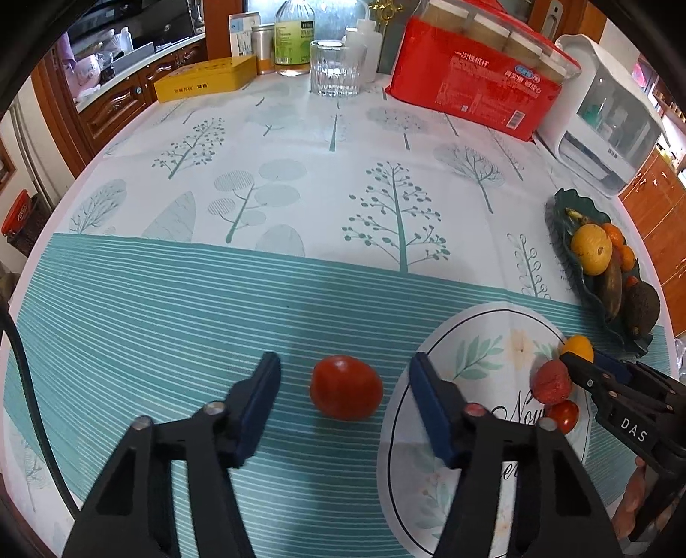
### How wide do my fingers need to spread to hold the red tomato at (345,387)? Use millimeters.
36 mm wide.

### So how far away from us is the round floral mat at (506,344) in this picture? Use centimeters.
About 16.2 cm from the camera.

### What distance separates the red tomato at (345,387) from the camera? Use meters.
Somewhere near 0.117 m.

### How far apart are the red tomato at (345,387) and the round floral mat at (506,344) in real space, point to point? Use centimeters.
It comes to 12.6 cm.

